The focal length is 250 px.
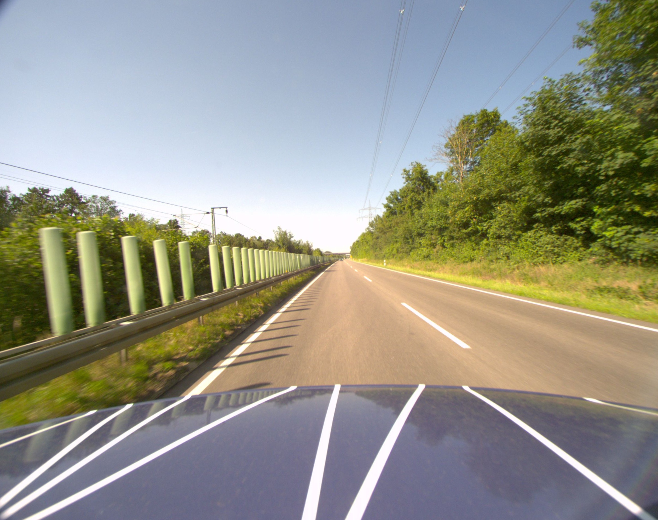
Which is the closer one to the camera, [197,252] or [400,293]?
[197,252]

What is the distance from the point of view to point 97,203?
3864 centimetres

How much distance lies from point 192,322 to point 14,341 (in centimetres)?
261

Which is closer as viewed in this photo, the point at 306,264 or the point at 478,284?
the point at 478,284

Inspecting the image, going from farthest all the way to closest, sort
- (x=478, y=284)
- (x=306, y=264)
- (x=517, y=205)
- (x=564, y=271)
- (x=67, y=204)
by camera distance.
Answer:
(x=67, y=204), (x=306, y=264), (x=517, y=205), (x=478, y=284), (x=564, y=271)

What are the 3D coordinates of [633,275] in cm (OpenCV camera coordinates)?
(990, 51, 772)

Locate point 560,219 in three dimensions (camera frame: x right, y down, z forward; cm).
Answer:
(1120, -195, 1163)

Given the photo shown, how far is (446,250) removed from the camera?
2209 cm

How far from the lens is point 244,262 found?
8505 mm

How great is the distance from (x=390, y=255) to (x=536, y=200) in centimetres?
3559

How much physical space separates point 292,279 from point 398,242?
105 ft

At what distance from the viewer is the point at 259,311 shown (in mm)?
7810

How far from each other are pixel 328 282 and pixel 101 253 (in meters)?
12.3

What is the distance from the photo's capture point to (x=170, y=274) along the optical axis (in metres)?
8.14

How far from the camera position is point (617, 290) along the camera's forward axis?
290 inches

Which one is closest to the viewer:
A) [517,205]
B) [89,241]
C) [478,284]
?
[89,241]

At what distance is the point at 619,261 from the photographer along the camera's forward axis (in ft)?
29.3

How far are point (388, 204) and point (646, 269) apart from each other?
35.2m

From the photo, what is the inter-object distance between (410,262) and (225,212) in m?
22.8

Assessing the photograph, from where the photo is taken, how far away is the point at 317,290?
13.1 meters

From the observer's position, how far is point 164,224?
6293cm

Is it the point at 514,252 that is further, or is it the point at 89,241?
the point at 514,252

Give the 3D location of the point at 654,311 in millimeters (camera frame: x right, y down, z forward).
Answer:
(8124, 1295, 5913)
